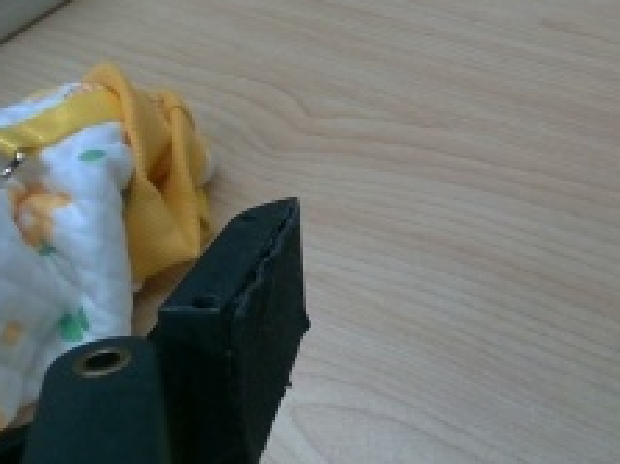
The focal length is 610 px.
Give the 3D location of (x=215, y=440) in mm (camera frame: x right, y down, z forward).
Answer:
(-10, 24, 75)

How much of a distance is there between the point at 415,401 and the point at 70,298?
0.107 meters

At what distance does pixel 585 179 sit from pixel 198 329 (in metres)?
0.187

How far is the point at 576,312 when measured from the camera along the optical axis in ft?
0.598

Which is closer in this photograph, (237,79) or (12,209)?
(12,209)

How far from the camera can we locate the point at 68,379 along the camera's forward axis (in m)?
0.068

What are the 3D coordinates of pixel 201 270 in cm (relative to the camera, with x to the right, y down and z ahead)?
(-1.3, 0.5, 8.0)

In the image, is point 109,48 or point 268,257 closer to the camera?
point 268,257

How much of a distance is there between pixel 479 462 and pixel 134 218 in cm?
13.4

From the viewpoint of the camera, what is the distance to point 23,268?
0.187 m

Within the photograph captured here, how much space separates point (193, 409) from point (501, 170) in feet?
0.604

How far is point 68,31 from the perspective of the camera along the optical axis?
1.301 ft

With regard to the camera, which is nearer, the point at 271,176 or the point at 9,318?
the point at 9,318

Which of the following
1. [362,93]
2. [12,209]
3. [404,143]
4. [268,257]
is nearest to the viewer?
[268,257]

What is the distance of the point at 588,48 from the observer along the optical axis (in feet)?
0.862

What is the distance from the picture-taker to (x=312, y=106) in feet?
0.940

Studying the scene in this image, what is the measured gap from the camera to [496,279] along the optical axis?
19.9cm

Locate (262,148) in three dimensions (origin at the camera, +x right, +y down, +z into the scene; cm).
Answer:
(-2.0, -3.7, 27.5)

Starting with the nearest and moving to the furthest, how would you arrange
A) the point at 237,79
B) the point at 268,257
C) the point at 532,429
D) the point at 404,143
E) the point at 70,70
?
1. the point at 268,257
2. the point at 532,429
3. the point at 404,143
4. the point at 237,79
5. the point at 70,70

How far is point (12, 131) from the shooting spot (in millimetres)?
210

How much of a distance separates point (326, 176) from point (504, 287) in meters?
0.092

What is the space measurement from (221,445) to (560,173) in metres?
0.186

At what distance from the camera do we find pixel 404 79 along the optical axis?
0.928 ft
